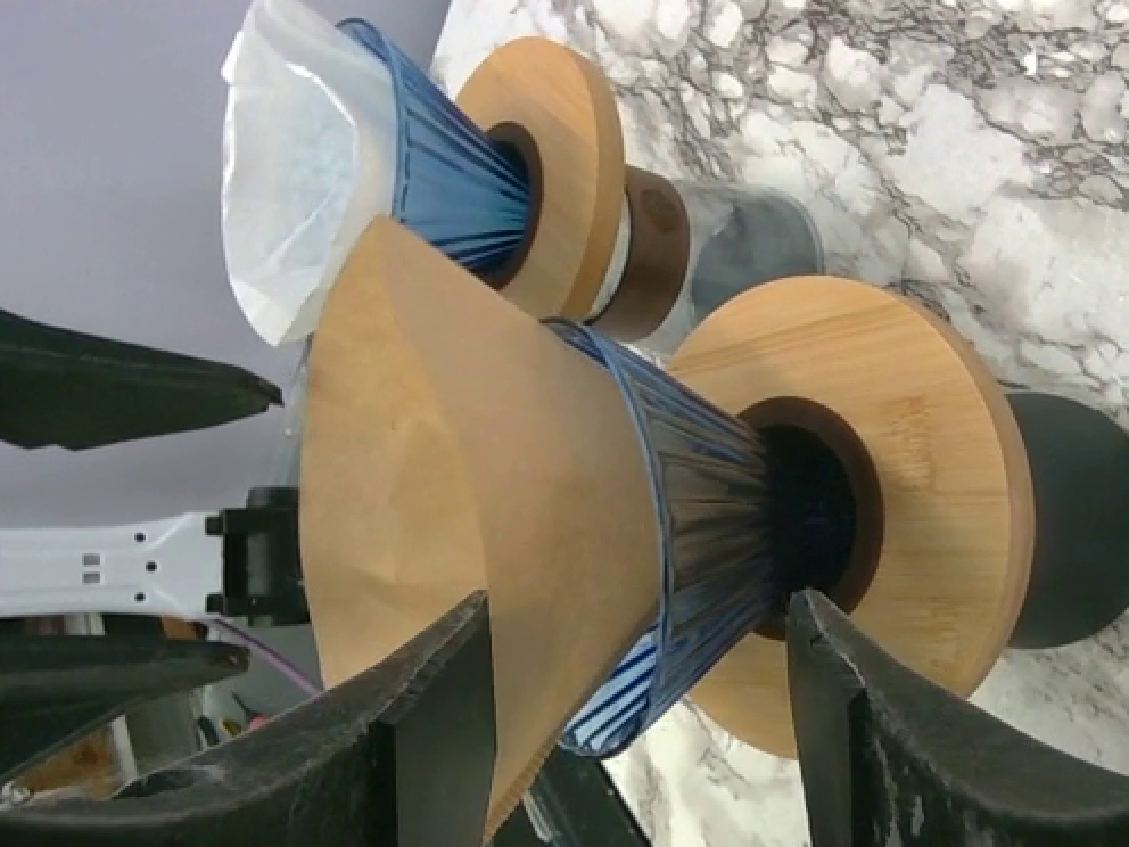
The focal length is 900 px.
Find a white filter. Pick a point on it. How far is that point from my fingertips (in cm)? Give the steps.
Where the fingertips would meet: pixel (645, 608), depth ≈ 14.9 cm
White filter: pixel (312, 99), depth ≈ 25.4 cm
Ahead = object depth - fingertip depth = 25.4 - 14.9 = 10.5 cm
Right of the fingertips ≈ -10.0 cm
Down from the fingertips ≈ -13.2 cm
Distance = sqrt(ahead^2 + right^2 + down^2) = sqrt(10.5^2 + (-10.0)^2 + (-13.2)^2) = 19.6 cm
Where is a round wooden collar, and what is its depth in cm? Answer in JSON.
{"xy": [843, 347], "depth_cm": 21.1}
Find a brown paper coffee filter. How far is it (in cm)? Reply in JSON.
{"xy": [474, 461], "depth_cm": 14.7}
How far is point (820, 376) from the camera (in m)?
0.216
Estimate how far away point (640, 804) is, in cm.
48.1
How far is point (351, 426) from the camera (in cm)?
16.9
